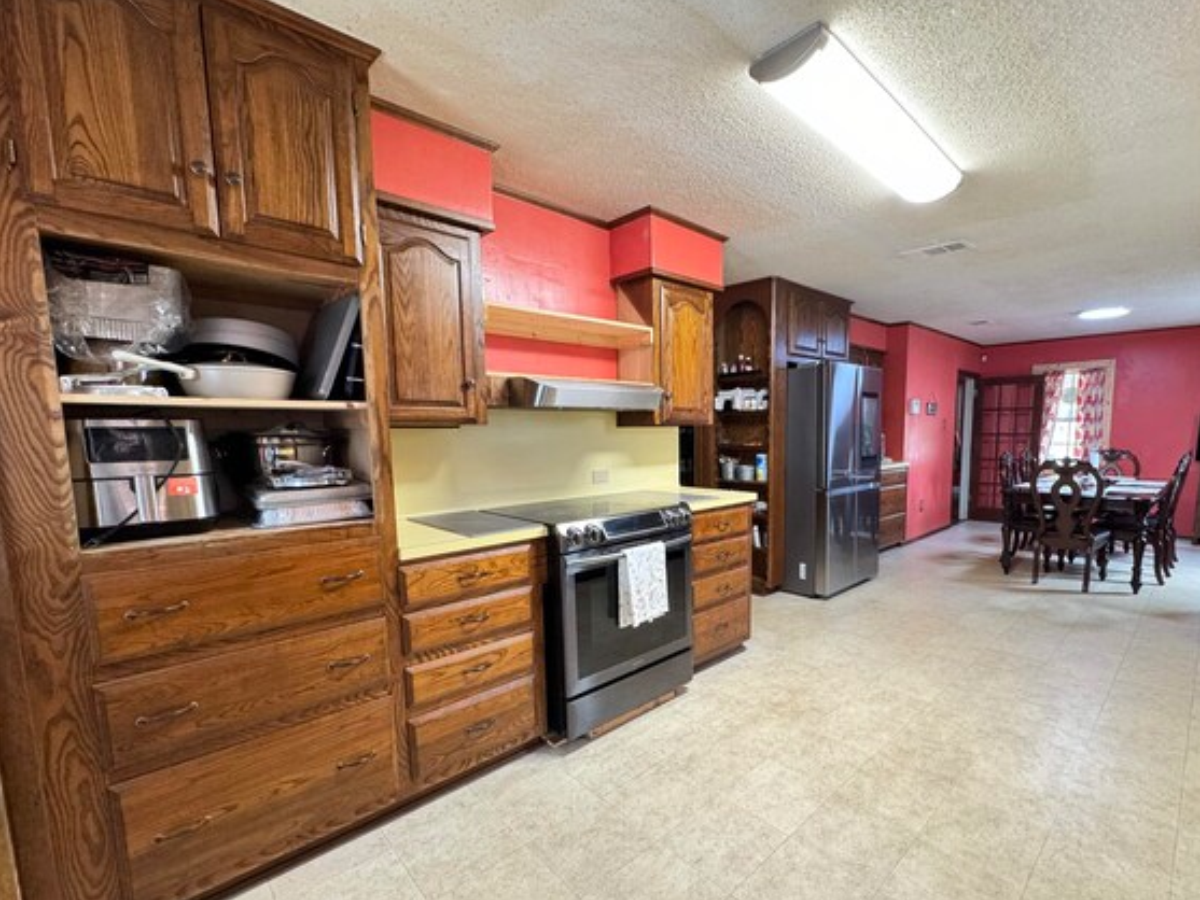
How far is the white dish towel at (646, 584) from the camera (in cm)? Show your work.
Endpoints: (641, 544), (643, 624)
Physical size ≈ 35.4 cm
Apparent size = √((643 − 641)² + (624 − 544)²) = 80 px
Focal length ≈ 560 px
Distance = focal length × physical size / apparent size = 560 × 35.4 / 80 = 247.8 cm
